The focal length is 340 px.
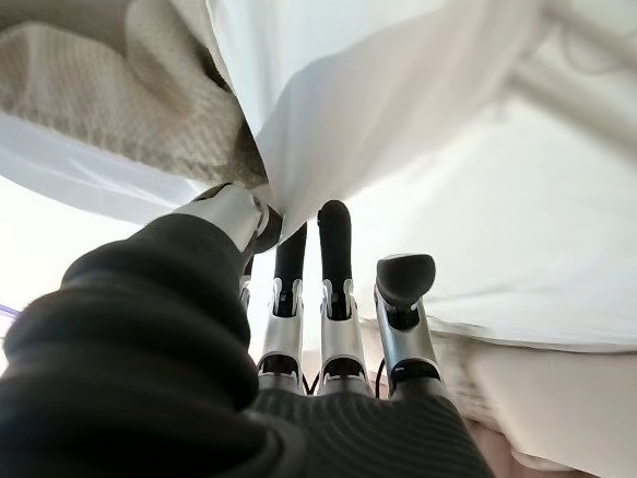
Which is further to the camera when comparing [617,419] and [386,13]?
[617,419]

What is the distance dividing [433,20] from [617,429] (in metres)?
0.76

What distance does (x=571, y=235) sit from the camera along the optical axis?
1.150 feet

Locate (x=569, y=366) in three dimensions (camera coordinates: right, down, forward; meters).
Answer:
(0.463, 0.234, 0.691)

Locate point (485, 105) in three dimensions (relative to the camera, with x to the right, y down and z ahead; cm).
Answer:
(11.2, -9.0, 23.6)

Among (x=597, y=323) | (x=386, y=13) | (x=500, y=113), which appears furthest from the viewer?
(x=597, y=323)

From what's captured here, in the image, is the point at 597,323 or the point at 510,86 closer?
the point at 510,86

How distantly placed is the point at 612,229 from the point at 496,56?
222 millimetres

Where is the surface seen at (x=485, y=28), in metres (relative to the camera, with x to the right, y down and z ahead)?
(0.091, -0.116, 0.192)

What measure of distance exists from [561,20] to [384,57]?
0.321 feet

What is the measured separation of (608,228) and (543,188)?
8.4 cm

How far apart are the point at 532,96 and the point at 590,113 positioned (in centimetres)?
4.3

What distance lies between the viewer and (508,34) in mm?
197

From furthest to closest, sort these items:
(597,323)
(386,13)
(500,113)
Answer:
(597,323)
(500,113)
(386,13)

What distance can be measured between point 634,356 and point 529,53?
61.9 centimetres

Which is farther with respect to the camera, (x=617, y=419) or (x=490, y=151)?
(x=617, y=419)

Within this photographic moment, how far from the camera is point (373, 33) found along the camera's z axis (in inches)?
7.14

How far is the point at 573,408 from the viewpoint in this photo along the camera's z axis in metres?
0.69

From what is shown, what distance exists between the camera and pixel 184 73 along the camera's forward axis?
194 millimetres

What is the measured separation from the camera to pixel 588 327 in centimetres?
56.8

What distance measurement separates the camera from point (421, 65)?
20.3 centimetres

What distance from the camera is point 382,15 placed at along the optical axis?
17.6 centimetres

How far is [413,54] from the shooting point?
195 mm
